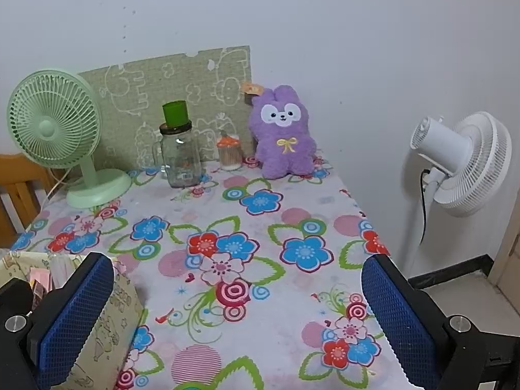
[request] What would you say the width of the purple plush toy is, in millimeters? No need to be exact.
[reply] 119
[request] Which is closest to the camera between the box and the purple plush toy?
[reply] box
